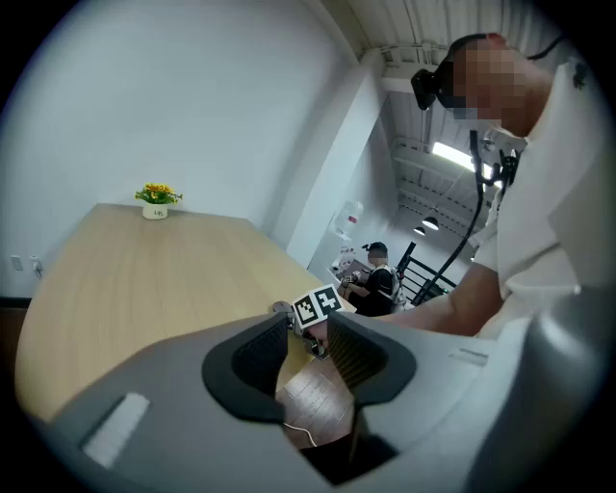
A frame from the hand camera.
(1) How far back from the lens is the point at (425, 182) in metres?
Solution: 2.99
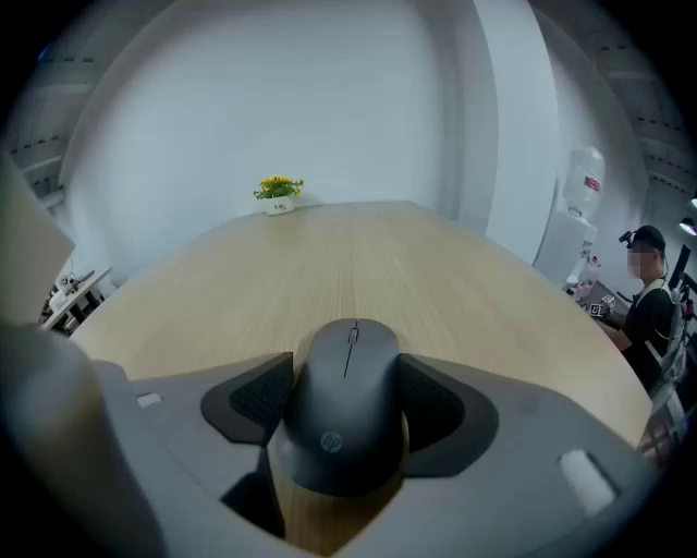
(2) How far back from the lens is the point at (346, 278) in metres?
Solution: 0.20
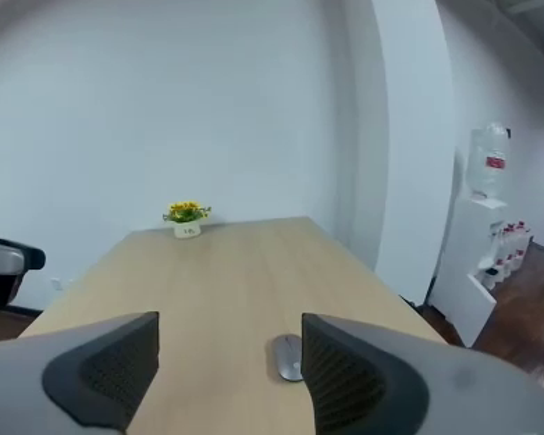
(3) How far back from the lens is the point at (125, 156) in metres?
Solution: 0.89
